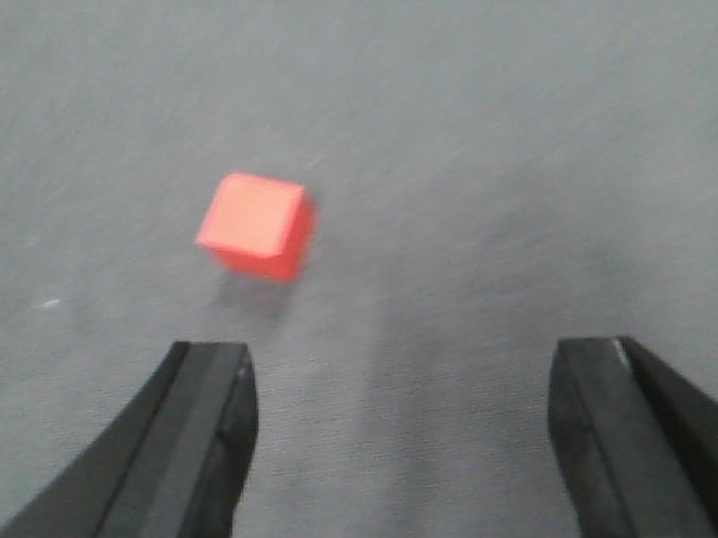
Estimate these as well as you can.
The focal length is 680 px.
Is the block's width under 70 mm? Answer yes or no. yes
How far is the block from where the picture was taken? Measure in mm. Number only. 305
